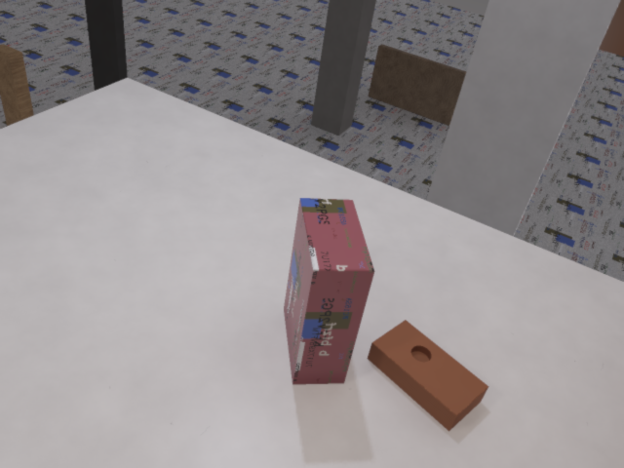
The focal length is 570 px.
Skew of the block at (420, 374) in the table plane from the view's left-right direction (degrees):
47
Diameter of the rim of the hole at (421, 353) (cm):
2.0
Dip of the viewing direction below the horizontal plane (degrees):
38
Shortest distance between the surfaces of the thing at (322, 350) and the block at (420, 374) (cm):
2.9
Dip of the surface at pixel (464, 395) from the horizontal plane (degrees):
0
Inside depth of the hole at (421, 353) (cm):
0.9
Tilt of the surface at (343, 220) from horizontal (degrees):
0
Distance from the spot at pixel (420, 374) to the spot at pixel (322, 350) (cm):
10.0
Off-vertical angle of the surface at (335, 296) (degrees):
0
